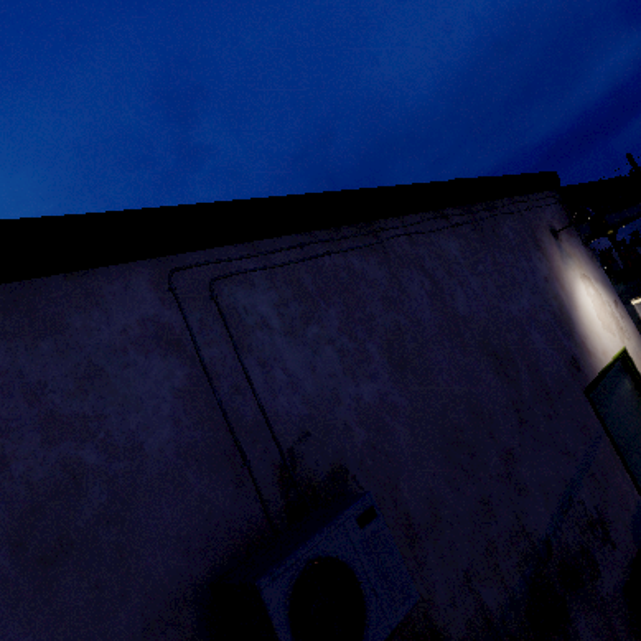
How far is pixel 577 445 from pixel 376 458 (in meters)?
2.71

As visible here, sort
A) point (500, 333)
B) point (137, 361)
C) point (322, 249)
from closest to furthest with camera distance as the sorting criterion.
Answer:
point (137, 361) → point (322, 249) → point (500, 333)

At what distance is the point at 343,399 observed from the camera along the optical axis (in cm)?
336

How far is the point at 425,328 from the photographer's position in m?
4.24

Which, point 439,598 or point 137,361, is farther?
point 439,598

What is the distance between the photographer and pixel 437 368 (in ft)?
13.6

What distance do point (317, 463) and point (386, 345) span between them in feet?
3.71

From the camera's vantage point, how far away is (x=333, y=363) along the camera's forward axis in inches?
135

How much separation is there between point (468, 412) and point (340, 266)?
60.3 inches

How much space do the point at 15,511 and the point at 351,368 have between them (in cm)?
207

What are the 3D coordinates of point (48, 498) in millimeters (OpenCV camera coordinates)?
(-1085, 706, 2109)

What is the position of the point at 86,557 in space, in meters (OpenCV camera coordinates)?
(-0.93, 0.94, 2.12)

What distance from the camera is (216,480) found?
261cm

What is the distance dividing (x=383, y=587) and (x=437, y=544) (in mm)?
1053

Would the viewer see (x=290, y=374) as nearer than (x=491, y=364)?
Yes

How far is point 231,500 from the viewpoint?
2621 millimetres

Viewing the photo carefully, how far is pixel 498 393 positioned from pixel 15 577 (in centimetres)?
371

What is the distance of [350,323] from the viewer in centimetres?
367

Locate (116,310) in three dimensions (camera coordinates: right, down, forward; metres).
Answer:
(-1.01, -0.05, 2.58)

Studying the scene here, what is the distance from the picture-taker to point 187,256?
2.98 metres

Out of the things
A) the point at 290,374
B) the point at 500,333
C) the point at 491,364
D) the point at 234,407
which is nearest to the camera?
the point at 234,407

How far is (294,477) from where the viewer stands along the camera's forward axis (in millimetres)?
2882

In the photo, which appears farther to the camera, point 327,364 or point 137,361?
point 327,364
